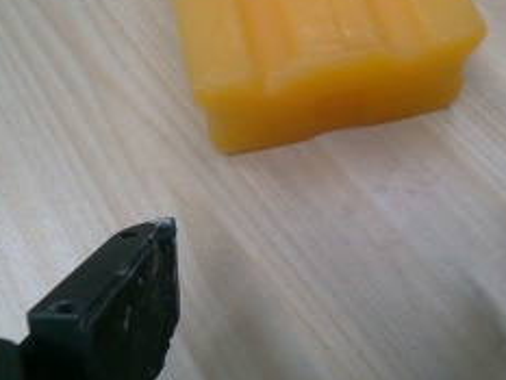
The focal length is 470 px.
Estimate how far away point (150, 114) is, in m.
0.143
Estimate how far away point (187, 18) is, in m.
0.116
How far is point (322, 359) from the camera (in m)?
0.114
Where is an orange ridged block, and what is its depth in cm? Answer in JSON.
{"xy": [333, 35], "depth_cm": 11.3}
